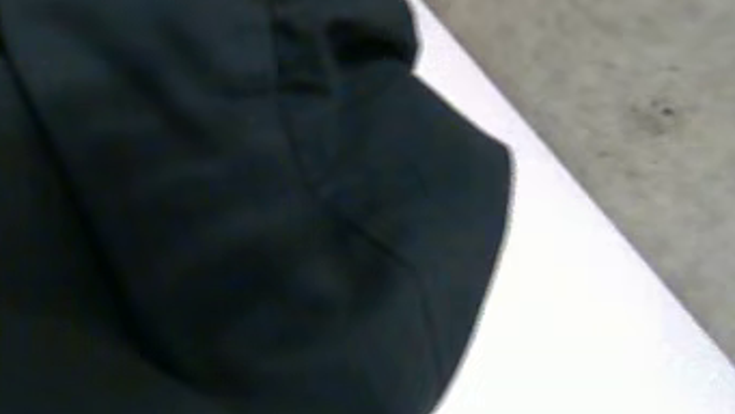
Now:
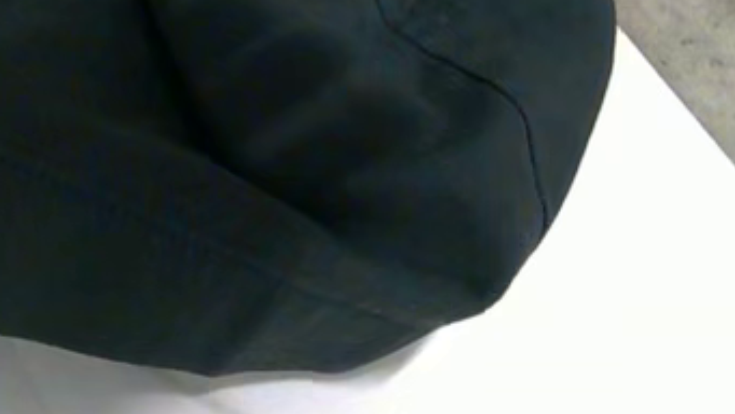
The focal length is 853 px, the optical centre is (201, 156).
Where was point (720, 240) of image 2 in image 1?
[638, 352]
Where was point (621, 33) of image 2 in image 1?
[543, 146]
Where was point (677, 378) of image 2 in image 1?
out of view
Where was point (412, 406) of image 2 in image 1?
out of view
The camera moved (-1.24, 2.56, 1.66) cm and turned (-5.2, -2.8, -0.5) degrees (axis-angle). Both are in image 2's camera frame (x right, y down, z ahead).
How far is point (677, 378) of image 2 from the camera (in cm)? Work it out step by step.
In image 1: out of view, so can't triangulate
Estimated depth ≈ 34.9 cm
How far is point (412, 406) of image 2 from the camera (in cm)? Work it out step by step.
In image 1: out of view, so can't triangulate
Estimated depth ≈ 24.9 cm
